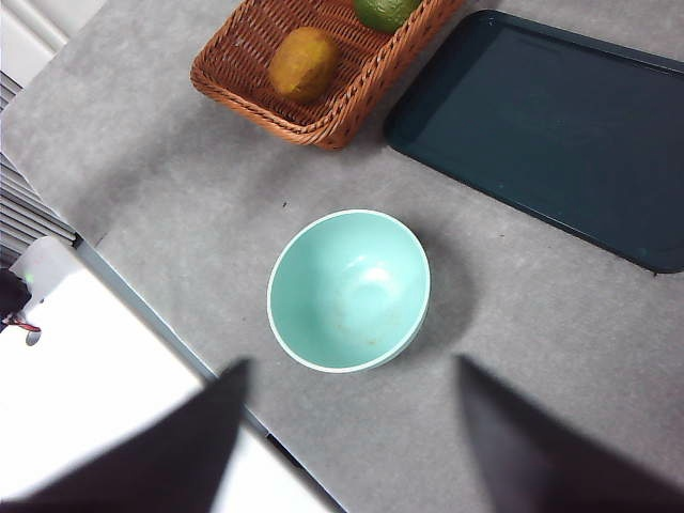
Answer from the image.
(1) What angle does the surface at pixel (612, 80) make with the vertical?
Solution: 90°
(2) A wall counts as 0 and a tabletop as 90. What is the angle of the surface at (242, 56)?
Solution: 24°
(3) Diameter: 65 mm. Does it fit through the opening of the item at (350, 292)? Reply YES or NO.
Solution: YES
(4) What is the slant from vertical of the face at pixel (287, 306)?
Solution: 22°
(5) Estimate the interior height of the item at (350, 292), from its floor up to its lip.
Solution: 56 mm
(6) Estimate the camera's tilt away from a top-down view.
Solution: 31°
